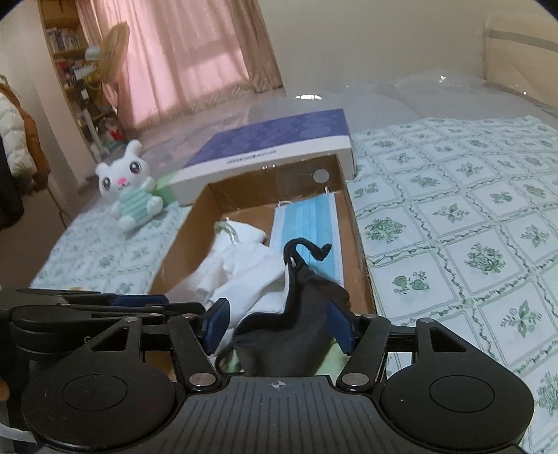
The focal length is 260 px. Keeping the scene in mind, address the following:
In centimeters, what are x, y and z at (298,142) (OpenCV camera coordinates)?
(3.7, -17.8, 44.3)

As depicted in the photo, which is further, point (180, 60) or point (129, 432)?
point (180, 60)

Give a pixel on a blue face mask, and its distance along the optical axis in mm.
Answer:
(306,226), 345 mm

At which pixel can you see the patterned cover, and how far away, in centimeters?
(471, 226), 26.0 centimeters

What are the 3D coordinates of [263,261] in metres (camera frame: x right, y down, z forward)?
(-0.014, 0.018, 0.252)

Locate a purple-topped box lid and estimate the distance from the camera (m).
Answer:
(272, 147), 0.460 m

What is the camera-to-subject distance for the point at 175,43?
1429 millimetres

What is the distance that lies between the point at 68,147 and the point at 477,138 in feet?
6.774

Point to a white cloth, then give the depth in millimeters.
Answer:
(243, 272), 240 millimeters

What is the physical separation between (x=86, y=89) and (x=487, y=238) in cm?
195.8

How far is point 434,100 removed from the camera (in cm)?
66.7

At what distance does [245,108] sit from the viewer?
1.277 metres

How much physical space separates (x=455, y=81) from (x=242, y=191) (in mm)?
1162

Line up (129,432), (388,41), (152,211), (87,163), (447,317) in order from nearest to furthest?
(129,432) < (447,317) < (152,211) < (388,41) < (87,163)

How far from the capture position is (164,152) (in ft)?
3.083

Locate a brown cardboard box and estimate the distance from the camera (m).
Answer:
(360, 245), 0.219 m

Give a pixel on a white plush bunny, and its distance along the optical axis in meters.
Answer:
(129, 196), 0.472 meters

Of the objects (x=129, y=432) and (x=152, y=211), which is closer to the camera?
(x=129, y=432)

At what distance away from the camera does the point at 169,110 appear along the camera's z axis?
5.846ft

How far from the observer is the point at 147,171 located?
1.629 ft

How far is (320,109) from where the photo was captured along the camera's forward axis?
2.617 feet

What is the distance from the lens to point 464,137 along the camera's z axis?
425mm

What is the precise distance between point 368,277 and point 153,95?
2202 mm
